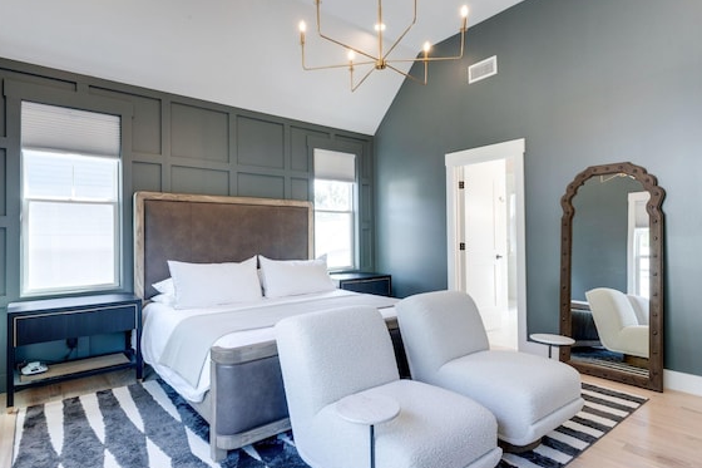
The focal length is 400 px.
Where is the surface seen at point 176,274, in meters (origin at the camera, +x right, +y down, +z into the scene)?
(-1.57, 0.36, 3.55)

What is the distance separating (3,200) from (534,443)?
14.3 ft

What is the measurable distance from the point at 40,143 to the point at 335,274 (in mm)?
3416

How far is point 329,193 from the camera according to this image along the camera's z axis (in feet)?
18.2

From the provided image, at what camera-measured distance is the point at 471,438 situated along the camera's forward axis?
1.75 meters

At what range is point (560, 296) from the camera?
12.5ft

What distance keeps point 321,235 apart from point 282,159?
1138 millimetres

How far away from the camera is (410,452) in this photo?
5.06 ft

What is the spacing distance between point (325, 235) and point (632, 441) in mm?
3897

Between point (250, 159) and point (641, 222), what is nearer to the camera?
point (641, 222)

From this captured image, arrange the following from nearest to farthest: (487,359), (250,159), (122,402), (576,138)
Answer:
1. (487,359)
2. (122,402)
3. (576,138)
4. (250,159)

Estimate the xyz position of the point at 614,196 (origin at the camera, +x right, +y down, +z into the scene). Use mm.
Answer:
(2335, -333, 3492)

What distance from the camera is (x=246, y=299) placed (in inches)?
145

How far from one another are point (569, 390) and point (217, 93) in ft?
13.9

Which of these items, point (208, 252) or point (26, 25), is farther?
point (208, 252)

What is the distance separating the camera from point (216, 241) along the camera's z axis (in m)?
4.30

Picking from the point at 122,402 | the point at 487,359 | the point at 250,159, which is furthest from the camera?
the point at 250,159

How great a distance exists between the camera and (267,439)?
8.20 ft

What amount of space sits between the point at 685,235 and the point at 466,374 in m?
2.26

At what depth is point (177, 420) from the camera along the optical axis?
275cm

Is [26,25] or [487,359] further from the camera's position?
[26,25]

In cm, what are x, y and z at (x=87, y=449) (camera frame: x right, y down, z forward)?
(-158, 129, 237)

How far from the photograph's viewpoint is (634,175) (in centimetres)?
335
